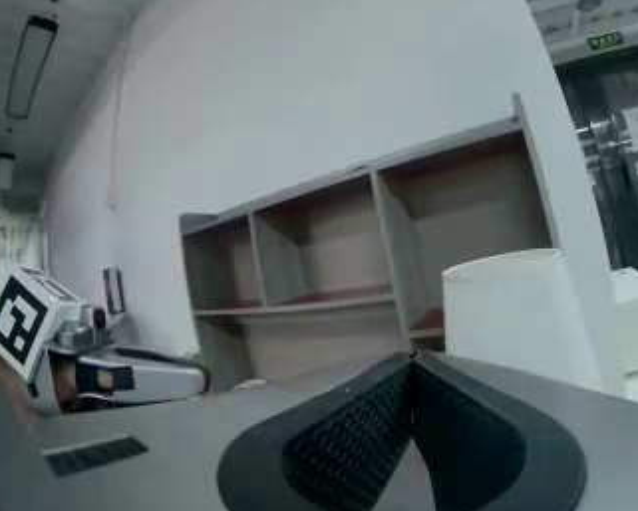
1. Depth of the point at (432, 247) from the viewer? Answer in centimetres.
Looks like 56.3 centimetres.
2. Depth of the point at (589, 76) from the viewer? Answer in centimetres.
Looks like 190.8 centimetres.
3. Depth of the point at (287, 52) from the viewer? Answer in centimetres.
Looks like 75.8 centimetres.
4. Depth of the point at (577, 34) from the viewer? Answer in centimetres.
Looks like 159.1 centimetres.
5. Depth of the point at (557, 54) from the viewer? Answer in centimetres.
Looks like 184.9 centimetres.
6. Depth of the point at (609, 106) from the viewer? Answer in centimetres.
Looks like 184.9 centimetres.
